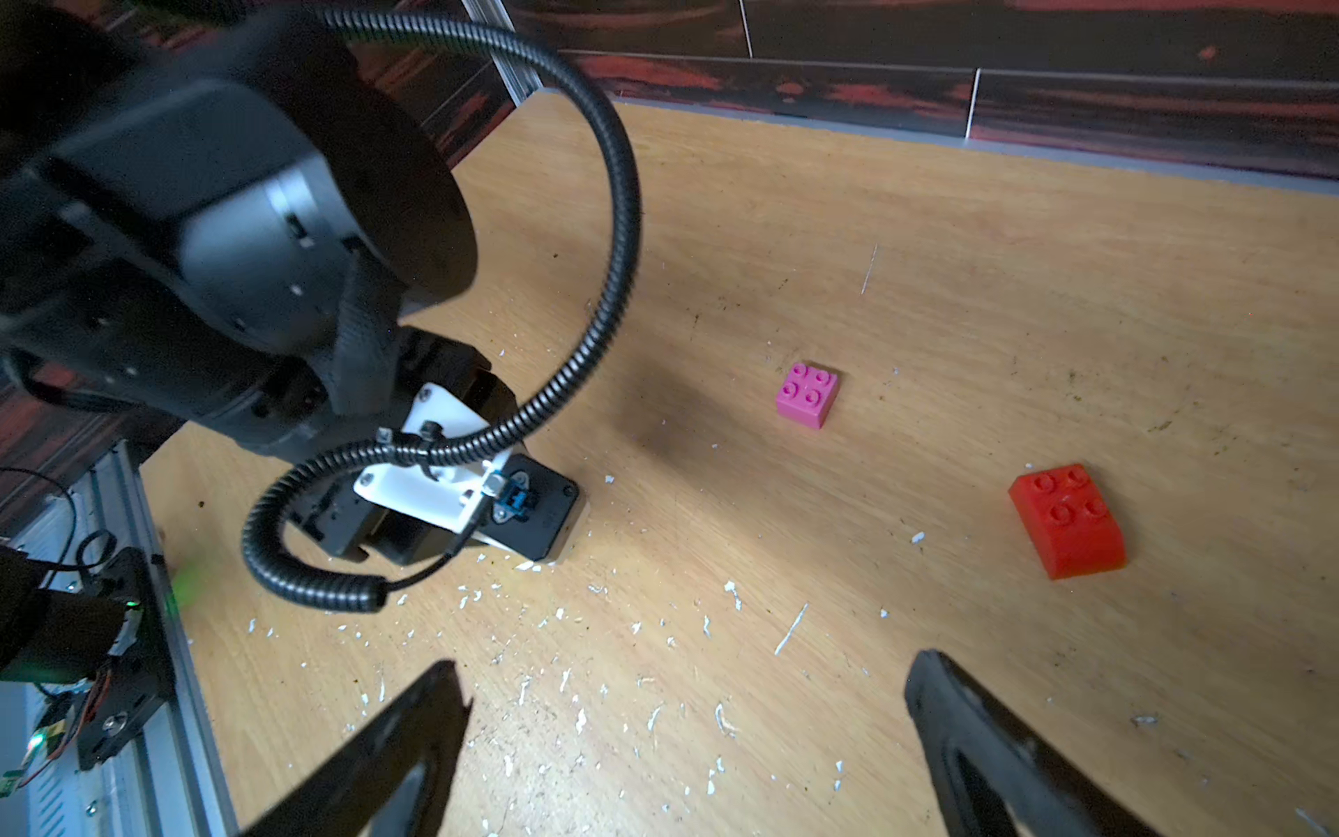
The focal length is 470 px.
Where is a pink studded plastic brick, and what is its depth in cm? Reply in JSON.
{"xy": [806, 393], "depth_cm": 30.7}
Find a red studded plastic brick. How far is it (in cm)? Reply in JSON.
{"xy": [1057, 498], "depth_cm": 23.9}
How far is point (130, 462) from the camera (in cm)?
57.5
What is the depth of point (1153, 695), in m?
0.208
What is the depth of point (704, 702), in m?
0.260
